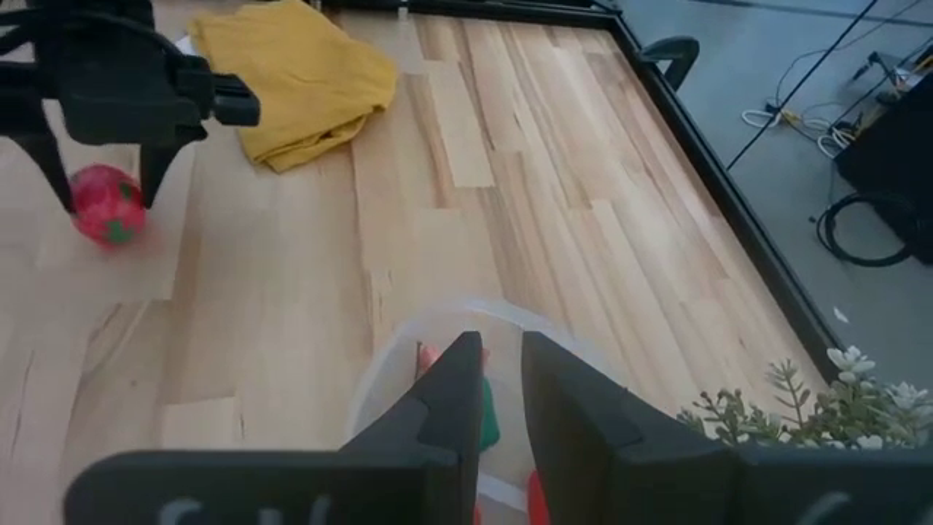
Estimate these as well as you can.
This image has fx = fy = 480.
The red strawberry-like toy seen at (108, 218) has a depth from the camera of 0.327m.
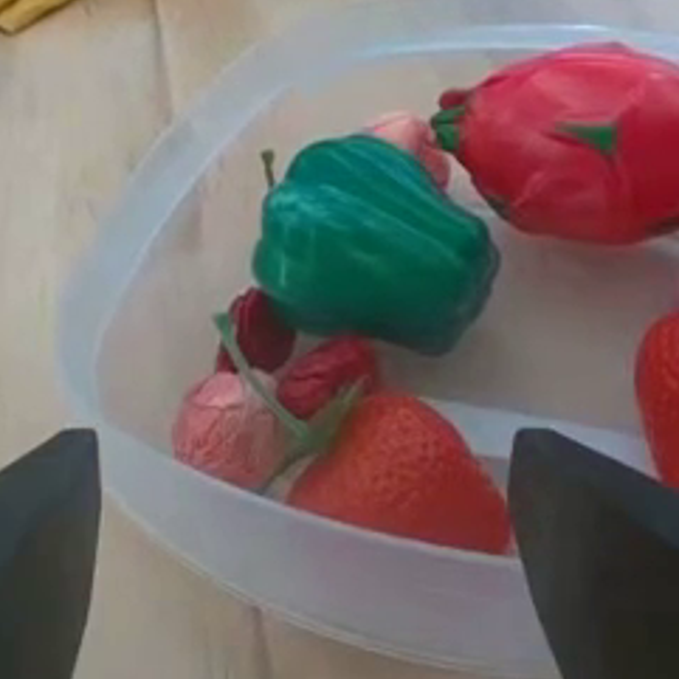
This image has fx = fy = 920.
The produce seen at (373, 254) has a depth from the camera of 0.200m.
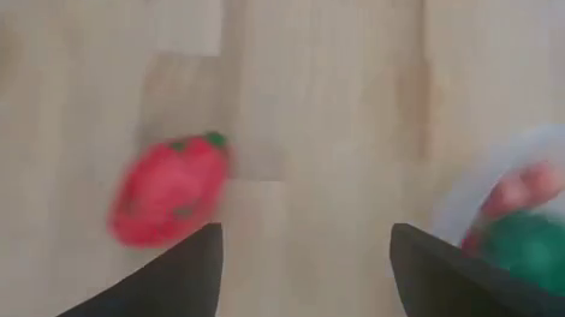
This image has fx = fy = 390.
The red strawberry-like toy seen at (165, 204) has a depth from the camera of 0.205m.
